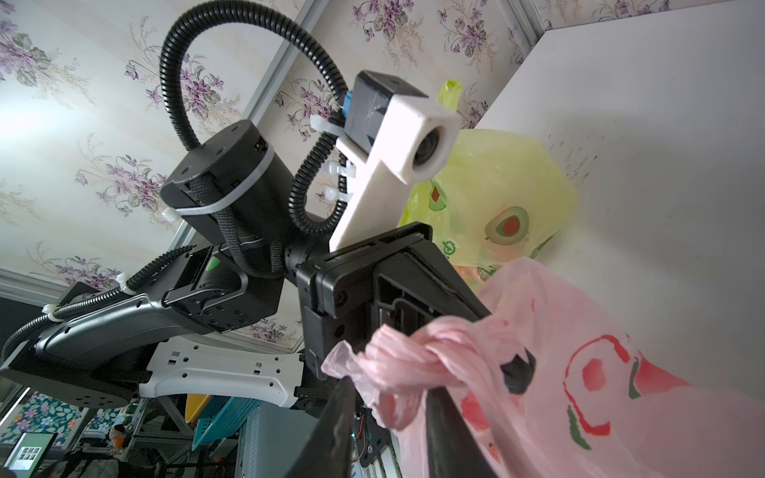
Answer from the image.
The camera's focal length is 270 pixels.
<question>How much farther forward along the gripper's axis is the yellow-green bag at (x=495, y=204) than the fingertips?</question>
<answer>about 8.9in</answer>
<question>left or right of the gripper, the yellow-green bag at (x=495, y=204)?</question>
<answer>right</answer>
